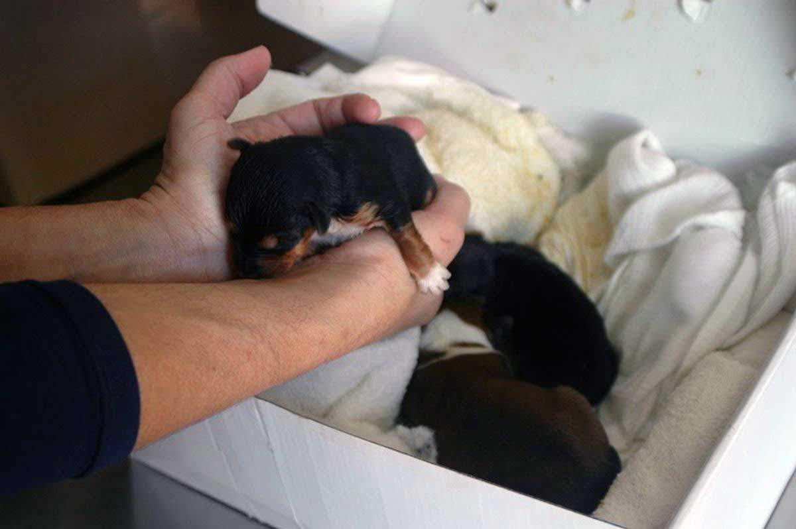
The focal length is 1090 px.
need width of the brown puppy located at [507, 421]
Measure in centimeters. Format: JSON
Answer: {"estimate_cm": 7.2}
